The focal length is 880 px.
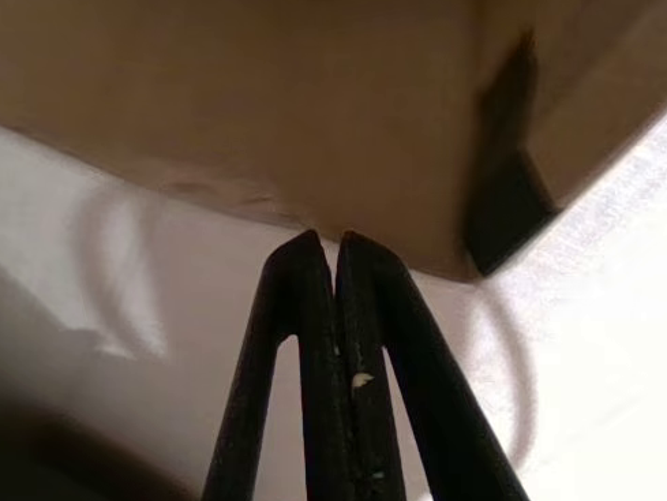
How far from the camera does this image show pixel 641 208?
0.28 m

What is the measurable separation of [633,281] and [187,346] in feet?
0.58

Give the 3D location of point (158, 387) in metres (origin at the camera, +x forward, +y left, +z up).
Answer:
(0.385, 0.079, -0.061)

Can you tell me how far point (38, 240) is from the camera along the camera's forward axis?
0.33 metres

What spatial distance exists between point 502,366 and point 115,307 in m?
0.16

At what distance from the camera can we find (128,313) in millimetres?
353

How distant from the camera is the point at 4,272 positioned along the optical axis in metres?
0.34

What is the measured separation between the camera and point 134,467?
0.42 m

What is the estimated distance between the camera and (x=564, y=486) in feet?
1.31

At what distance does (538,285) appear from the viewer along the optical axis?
0.31 metres

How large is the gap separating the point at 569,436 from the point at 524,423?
0.02 metres

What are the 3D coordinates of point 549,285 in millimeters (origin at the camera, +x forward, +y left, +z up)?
(308, -73, -12)

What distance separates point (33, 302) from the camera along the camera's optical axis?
1.150 feet

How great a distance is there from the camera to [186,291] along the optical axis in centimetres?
34.4

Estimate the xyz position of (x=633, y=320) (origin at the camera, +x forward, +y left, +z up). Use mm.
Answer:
(313, -103, -24)

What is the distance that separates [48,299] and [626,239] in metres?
0.22
